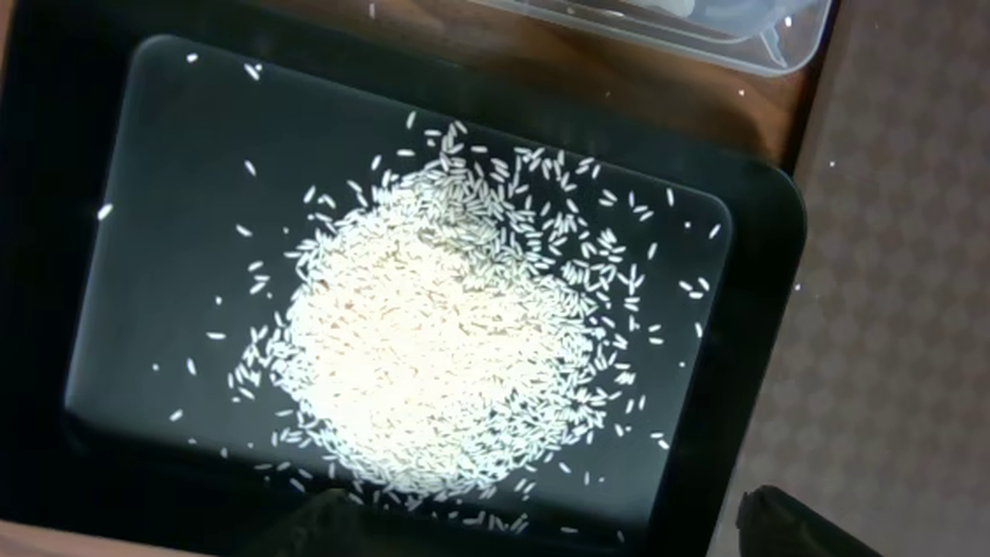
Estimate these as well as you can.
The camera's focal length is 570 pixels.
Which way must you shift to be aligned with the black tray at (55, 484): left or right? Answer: left
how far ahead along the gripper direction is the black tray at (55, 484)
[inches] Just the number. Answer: 3.5
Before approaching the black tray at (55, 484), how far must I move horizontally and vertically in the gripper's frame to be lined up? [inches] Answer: left by 7.1, then down by 2.9
